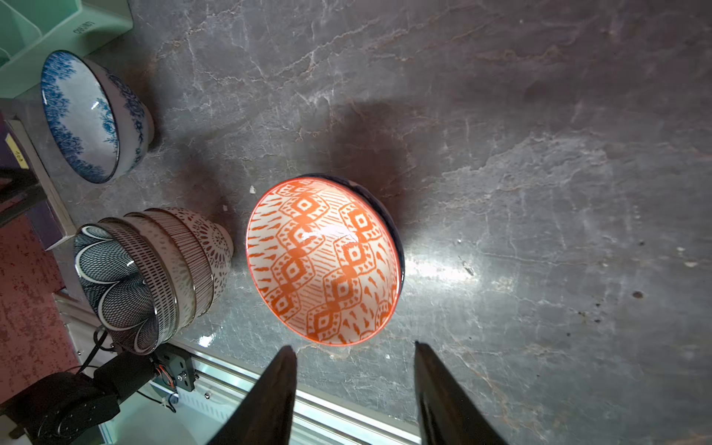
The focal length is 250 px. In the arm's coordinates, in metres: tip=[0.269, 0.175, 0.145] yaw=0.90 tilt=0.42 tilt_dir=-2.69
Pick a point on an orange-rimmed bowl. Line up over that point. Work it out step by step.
Orange-rimmed bowl: pixel (322, 255)
Where the gripper would land: (393, 277)
Offset right in the image ≈ -0.074 m
Offset up in the image ≈ -0.018 m (measured in the arm's xy plane; from this camera angle, the point appears above the landing spot)
Image right, in the arm's axes = (cos(yaw), sin(yaw)) = (cos(0.90), sin(0.90)) = (0.622, 0.783)
Image up, in the arm's axes = (-sin(yaw), cos(yaw)) = (-0.783, 0.622)
Move = offset right · image right + offset up · image up = -0.074 · (0.622, 0.783) + (-0.018) · (-0.783, 0.622) = (-0.032, -0.069) m
Goal = tip + move = (0.269, 0.175) + (-0.032, -0.069) = (0.237, 0.106) m
Distance to move = √((-0.032)² + (-0.069)²) = 0.076 m
Lined up already (within 0.02 m)? 0.076 ≥ 0.02, so no
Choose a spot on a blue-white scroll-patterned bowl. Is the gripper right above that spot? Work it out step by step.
Blue-white scroll-patterned bowl: pixel (100, 121)
Where the gripper would land: (393, 277)
Offset right in the image ≈ -0.366 m
Offset up in the image ≈ 0.093 m
Image right, in the arm's axes = (cos(yaw), sin(yaw)) = (cos(0.90), sin(0.90)) = (0.622, 0.783)
Image up, in the arm's axes = (-sin(yaw), cos(yaw)) = (-0.783, 0.622)
Move = offset right · image right + offset up · image up = -0.366 · (0.622, 0.783) + 0.093 · (-0.783, 0.622) = (-0.300, -0.229) m
Goal = tip + move = (0.269, 0.175) + (-0.300, -0.229) = (-0.031, -0.054) m
Distance to move = √((-0.300)² + (-0.229)²) = 0.377 m
Lined up (within 0.02 m)? 0.377 ≥ 0.02, so no
